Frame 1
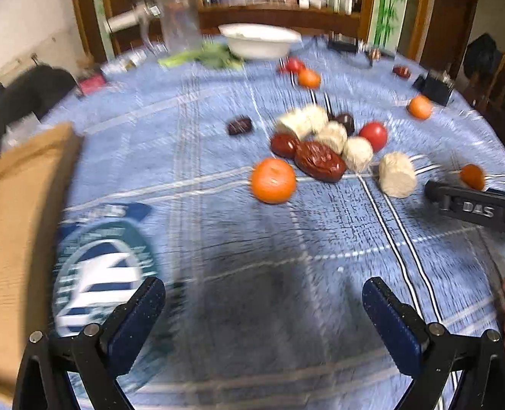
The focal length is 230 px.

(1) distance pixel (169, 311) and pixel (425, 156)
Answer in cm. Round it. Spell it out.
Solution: twenty-eight centimetres
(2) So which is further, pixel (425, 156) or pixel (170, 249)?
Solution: pixel (425, 156)
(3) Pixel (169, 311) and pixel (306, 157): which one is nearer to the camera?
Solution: pixel (169, 311)
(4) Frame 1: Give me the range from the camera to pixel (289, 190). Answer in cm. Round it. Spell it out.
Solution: sixteen centimetres
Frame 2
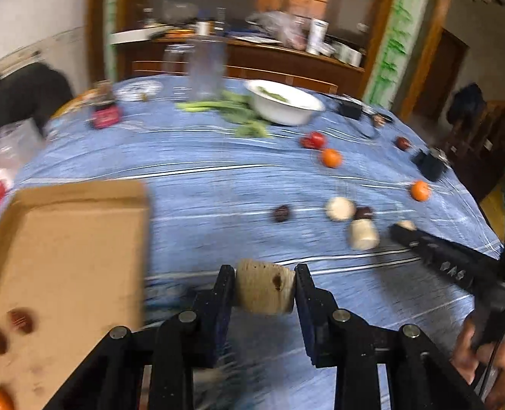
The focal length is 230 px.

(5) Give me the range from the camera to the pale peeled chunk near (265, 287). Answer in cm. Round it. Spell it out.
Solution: ten centimetres
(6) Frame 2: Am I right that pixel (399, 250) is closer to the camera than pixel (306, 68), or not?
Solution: yep
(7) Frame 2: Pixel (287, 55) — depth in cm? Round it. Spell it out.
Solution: seventy-nine centimetres
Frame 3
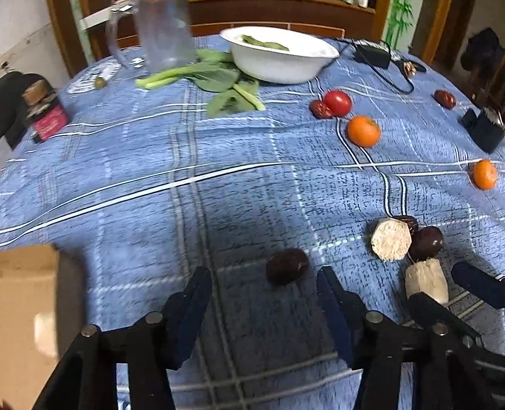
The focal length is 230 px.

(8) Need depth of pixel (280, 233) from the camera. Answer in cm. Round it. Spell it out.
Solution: fifteen centimetres
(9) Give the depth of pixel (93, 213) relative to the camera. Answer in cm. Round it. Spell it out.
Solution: sixteen centimetres
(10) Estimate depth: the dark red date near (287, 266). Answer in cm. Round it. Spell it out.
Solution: thirteen centimetres
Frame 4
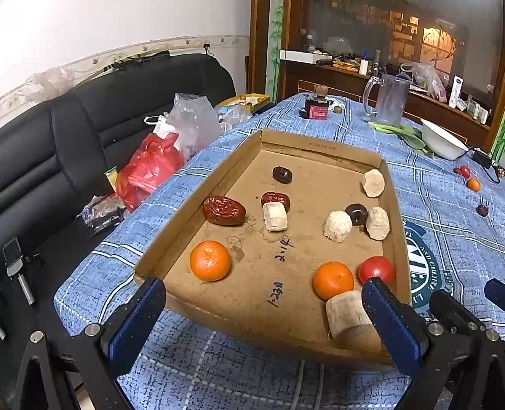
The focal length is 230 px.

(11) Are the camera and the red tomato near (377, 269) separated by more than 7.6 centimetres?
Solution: yep
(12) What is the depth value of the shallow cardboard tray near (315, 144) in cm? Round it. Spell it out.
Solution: thirty-four centimetres
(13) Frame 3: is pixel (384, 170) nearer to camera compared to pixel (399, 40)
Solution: yep
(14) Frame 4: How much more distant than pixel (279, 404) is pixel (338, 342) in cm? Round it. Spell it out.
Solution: four centimetres
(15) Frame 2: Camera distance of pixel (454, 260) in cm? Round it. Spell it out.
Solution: eleven centimetres
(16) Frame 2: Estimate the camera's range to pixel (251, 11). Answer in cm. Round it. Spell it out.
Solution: eighty-one centimetres
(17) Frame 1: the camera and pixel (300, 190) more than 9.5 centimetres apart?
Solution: yep
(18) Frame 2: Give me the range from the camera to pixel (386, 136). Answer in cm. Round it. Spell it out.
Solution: forty-nine centimetres
